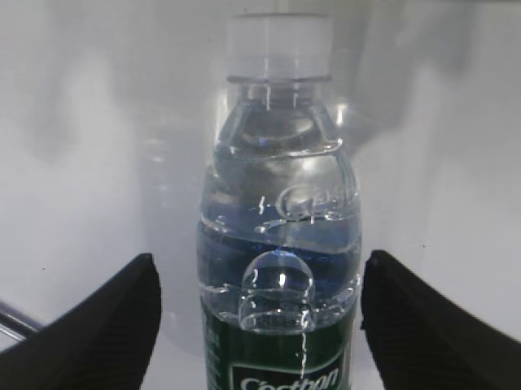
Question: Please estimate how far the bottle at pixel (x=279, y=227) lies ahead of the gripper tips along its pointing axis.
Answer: 0.006 meters

